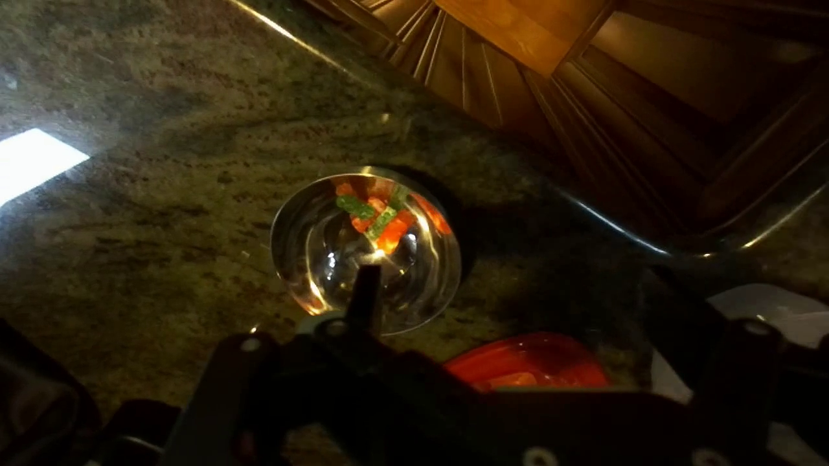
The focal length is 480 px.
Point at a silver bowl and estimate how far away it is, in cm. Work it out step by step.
Position in the image: (320, 250)
Edges: (288, 287), (447, 219)
Size in the image = √((447 − 288)² + (287 − 219)²) = 173 px
Real size ≈ 11.7 cm
Distance = focal length × real size / size in the image = 480 × 11.7 / 173 = 32.5 cm
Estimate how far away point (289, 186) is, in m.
0.349
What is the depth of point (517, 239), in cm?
35.6
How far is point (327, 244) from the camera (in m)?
0.329
